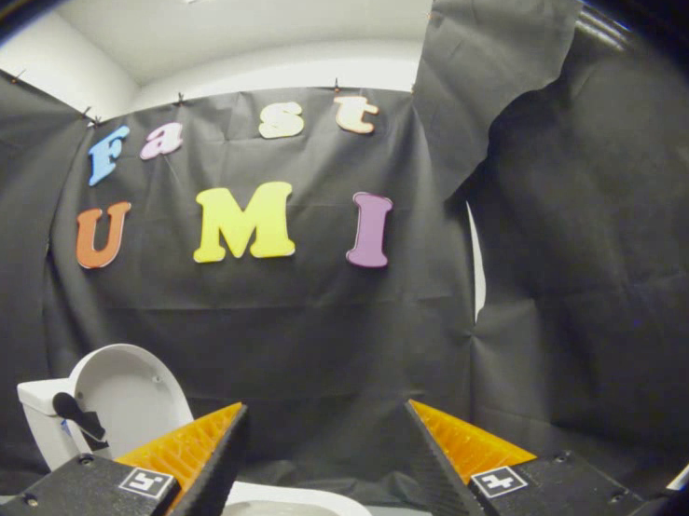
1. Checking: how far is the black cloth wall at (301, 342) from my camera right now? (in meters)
1.061
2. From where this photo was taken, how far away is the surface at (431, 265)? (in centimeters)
105.7
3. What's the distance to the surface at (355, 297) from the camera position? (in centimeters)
109.9
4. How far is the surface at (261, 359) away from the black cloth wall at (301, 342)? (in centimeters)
17.3
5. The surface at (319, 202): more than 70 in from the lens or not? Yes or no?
no
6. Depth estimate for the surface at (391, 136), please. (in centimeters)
122.2
